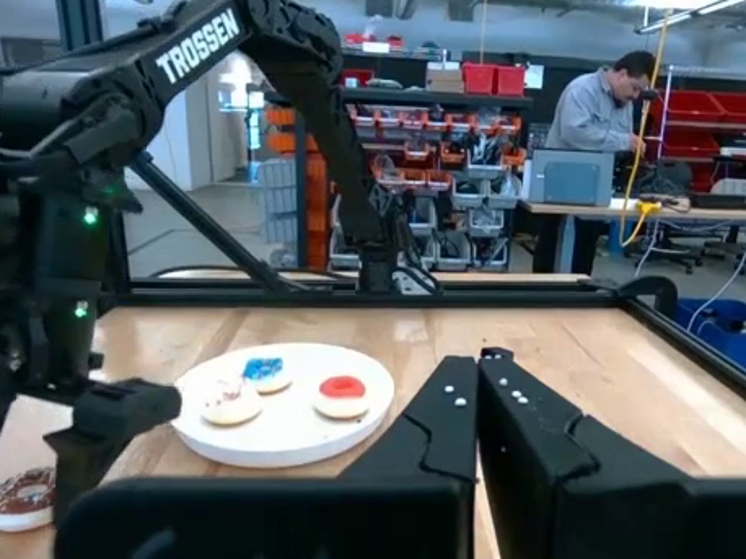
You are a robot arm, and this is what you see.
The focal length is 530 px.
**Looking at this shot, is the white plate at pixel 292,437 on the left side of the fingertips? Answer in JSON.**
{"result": true}

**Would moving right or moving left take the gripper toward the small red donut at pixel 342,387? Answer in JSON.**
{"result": "left"}

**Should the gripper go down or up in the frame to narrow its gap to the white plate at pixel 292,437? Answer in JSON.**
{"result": "down"}

